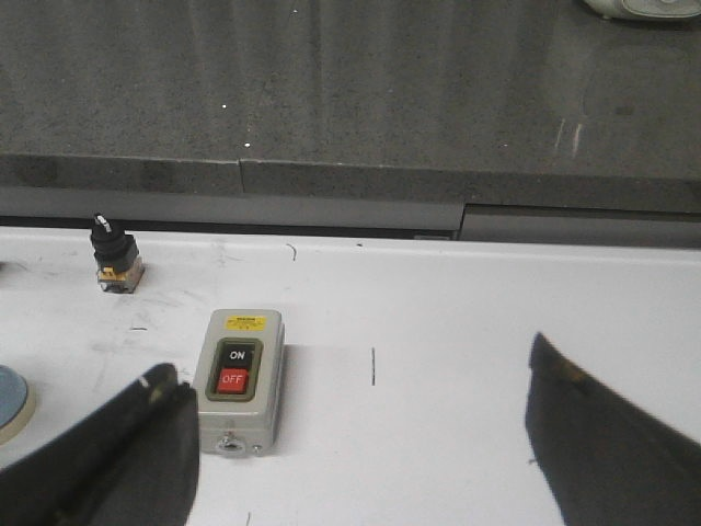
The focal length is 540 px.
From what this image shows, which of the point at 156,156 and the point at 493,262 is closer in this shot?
the point at 156,156

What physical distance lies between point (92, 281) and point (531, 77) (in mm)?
548

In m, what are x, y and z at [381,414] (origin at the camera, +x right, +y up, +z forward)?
(0.026, -0.127, 0.416)

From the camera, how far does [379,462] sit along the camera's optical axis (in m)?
0.387

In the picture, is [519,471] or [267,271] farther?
[267,271]

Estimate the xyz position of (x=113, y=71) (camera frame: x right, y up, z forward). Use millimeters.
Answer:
(-276, 210, 642)

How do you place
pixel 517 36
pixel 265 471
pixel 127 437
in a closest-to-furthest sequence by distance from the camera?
1. pixel 127 437
2. pixel 265 471
3. pixel 517 36

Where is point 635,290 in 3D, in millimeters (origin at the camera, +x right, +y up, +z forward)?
(278, -39, 524)

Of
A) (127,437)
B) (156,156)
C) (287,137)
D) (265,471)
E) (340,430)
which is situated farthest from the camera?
(287,137)

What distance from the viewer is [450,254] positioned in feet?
1.828

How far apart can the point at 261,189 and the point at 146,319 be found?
160 millimetres

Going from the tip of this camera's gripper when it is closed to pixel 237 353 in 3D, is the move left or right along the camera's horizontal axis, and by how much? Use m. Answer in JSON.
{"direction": "left", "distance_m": 0.083}

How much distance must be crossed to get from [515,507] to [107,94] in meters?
0.560

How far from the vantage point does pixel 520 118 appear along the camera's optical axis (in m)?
0.584

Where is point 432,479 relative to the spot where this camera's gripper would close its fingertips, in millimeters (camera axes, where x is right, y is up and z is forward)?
(56, -128, 262)

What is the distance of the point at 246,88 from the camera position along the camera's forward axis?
0.619m

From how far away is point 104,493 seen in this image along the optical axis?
79 millimetres

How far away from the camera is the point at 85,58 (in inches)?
26.28

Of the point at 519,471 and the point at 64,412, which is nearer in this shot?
the point at 519,471

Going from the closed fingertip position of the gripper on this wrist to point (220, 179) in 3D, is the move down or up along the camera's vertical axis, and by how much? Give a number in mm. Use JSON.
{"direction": "up", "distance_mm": 100}

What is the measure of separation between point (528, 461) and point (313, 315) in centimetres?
21.1

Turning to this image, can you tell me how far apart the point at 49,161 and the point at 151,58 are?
0.229 metres

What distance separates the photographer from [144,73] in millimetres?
639

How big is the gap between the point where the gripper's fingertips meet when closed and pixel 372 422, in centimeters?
31.1

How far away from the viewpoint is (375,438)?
15.77 inches

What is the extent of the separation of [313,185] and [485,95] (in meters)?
0.246

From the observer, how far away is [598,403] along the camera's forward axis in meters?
0.089
